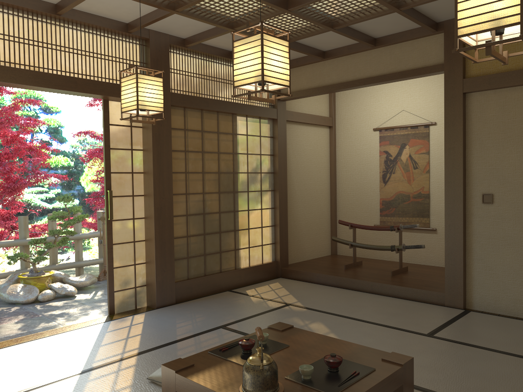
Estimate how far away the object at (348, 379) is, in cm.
228.4
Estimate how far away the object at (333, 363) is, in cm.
240.8
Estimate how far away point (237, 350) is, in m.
2.73
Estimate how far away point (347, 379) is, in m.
2.29
